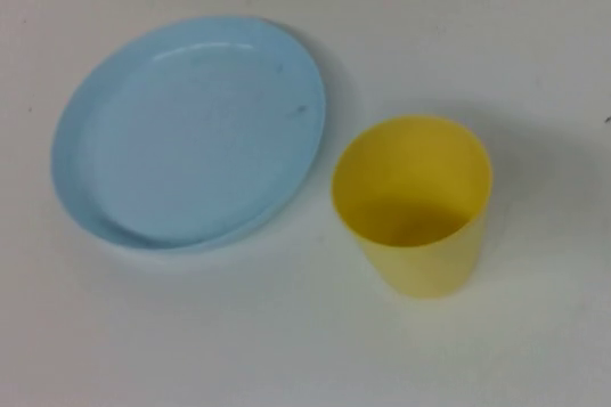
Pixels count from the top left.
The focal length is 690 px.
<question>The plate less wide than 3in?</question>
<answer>nope</answer>
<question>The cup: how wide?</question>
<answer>2.9in</answer>
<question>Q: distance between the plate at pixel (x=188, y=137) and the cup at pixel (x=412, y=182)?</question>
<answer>6.6in</answer>
